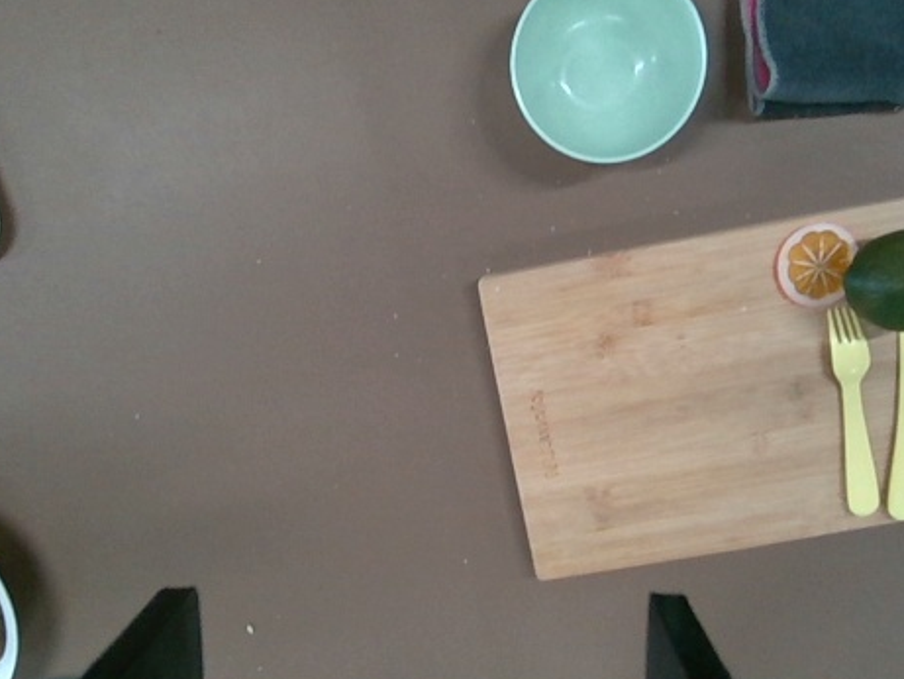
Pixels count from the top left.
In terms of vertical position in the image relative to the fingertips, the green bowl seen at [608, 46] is further up.
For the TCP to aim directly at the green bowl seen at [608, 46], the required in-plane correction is 98 millimetres right and 209 millimetres up.
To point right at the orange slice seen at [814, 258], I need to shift 243 millimetres right and 71 millimetres up.
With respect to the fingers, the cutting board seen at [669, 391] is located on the right.
